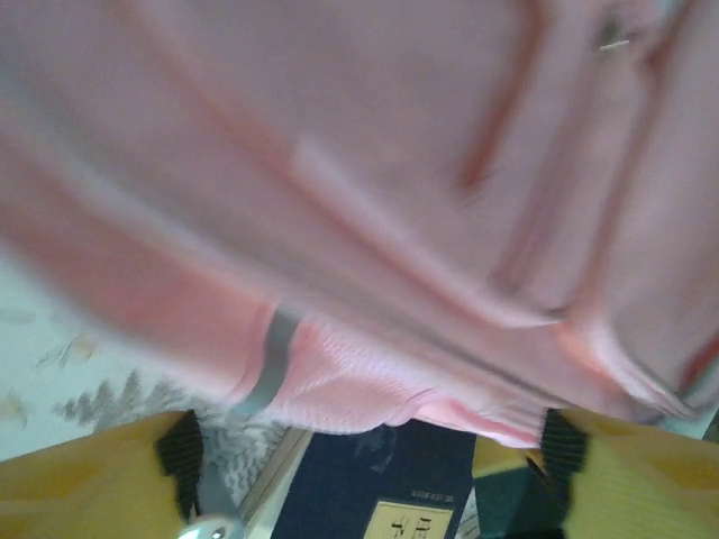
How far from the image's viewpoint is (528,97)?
0.199 m

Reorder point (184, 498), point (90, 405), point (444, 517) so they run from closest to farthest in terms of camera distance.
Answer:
point (184, 498), point (90, 405), point (444, 517)

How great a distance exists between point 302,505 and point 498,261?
6.78 inches

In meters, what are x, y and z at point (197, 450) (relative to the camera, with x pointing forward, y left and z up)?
(0.093, 0.036, -0.039)

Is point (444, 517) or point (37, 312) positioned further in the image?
point (444, 517)

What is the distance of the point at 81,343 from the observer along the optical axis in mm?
180

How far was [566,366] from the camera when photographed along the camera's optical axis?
0.208 m

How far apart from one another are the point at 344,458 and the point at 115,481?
0.697ft

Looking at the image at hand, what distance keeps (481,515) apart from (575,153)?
0.637ft

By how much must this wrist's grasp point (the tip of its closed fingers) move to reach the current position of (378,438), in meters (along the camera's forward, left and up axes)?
(0.182, -0.007, -0.072)

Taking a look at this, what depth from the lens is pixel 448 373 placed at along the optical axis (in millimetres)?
180

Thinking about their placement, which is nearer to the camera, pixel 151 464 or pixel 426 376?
pixel 151 464

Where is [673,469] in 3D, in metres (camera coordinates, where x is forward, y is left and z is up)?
(0.070, -0.050, -0.032)

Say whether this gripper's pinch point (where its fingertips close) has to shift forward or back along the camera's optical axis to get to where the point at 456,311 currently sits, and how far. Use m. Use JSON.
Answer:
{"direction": "forward", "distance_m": 0.087}

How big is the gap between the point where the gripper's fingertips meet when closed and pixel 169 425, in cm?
4.1

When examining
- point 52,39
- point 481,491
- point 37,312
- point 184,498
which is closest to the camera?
point 184,498

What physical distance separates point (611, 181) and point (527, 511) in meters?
0.168

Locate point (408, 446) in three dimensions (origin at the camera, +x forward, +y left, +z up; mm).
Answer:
(295, -30, -119)

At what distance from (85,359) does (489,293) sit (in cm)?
17.2

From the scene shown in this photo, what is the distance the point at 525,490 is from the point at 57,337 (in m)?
0.226

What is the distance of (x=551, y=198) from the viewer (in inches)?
7.83

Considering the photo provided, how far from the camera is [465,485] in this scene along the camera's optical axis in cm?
34.5

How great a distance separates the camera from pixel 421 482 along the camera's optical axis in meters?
0.310

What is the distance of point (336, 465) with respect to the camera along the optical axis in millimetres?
256

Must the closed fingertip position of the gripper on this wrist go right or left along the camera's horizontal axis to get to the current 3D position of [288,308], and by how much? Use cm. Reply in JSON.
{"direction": "left", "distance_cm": 3.0}

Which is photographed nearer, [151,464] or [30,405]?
[151,464]

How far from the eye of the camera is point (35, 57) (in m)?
0.143
